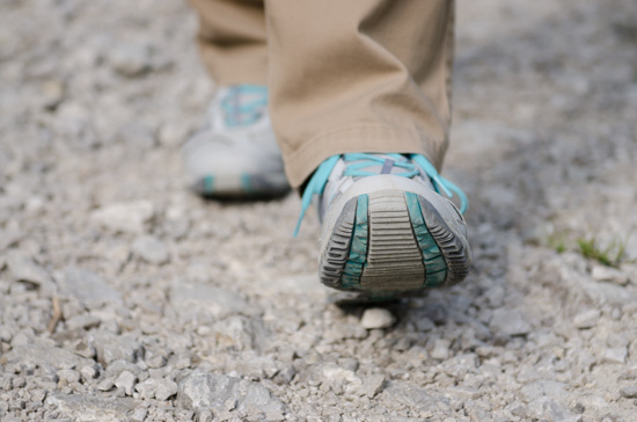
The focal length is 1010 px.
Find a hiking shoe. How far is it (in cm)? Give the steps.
Position in the image: (387, 225)
Edge pixels: (310, 181), (466, 271)
Size in the image = √((466 − 310)² + (271 − 181)²) = 180 px
Actual size ≈ 11.4 cm
Depth = focal length × actual size / size in the image = 1010 × 11.4 / 180 = 64.0 cm
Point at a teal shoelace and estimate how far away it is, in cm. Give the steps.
Position in the image: (375, 160)
Edge pixels: (310, 179), (456, 186)
Size in the image = √((456 − 310)² + (186 − 179)²) = 146 px
Actual size ≈ 10.1 cm
Depth = focal length × actual size / size in the image = 1010 × 10.1 / 146 = 69.9 cm
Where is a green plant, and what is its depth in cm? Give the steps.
Position in the image: (602, 253)
Edge pixels: (577, 244), (624, 255)
Size in the image = √((624 − 577)² + (255 − 244)²) = 48 px
Actual size ≈ 3.9 cm
Depth = focal length × actual size / size in the image = 1010 × 3.9 / 48 = 82.1 cm
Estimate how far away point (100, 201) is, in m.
0.94
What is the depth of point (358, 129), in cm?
69.2
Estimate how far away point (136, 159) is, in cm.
101.8
